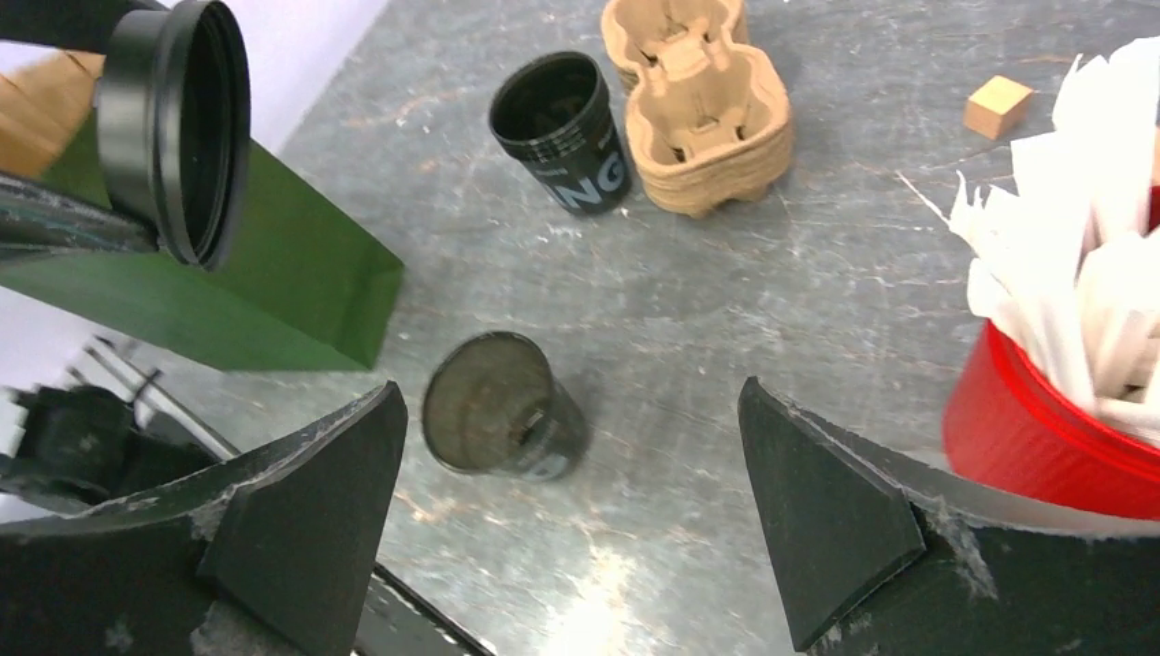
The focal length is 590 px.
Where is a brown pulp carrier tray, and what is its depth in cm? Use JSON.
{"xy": [706, 112], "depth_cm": 43.8}
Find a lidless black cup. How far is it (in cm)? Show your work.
Location: (549, 116)
Edges: (528, 65), (601, 212)
Size in pixels = √((601 − 528)² + (212 − 65)²) = 164 px
Real size ≈ 12.4 cm
Distance = focal length × real size / size in pixels = 590 × 12.4 / 164 = 44.6 cm
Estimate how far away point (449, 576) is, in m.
0.41
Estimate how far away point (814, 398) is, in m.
0.37
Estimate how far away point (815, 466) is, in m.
0.10
